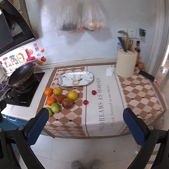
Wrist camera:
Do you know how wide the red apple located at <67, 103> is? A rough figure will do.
6 centimetres
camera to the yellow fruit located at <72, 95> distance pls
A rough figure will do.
54 centimetres
